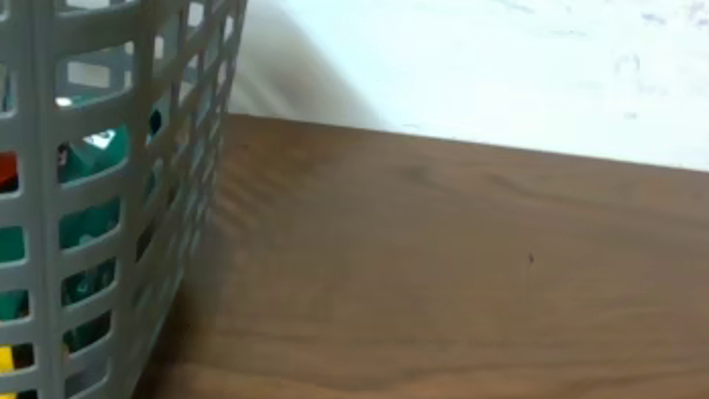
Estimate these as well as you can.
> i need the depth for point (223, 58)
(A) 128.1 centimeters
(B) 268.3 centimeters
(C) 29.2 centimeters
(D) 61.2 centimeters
C
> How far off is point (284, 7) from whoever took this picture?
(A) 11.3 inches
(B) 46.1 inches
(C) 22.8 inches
C
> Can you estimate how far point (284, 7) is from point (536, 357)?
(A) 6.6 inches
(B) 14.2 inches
B
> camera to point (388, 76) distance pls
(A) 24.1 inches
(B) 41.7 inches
A
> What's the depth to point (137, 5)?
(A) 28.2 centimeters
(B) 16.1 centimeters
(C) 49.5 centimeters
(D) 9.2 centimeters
B
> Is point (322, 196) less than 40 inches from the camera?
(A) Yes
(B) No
A
